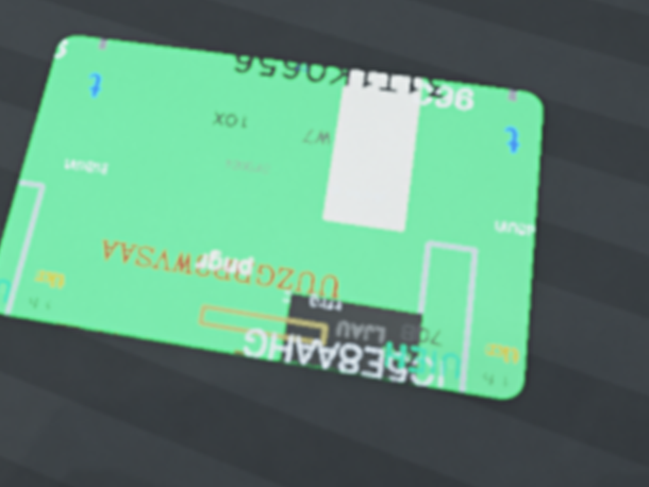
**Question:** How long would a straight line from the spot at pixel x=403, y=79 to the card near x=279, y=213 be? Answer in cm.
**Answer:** Approximately 3.3 cm.

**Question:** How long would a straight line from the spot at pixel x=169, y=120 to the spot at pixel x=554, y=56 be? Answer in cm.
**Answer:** Approximately 6.9 cm.

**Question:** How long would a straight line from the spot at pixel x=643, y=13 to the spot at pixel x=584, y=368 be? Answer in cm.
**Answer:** Approximately 6.7 cm.

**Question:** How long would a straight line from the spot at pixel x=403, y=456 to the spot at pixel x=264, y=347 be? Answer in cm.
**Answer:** Approximately 2.6 cm.

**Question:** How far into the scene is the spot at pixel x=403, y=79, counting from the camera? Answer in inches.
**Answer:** Somewhere near 5.6 in.

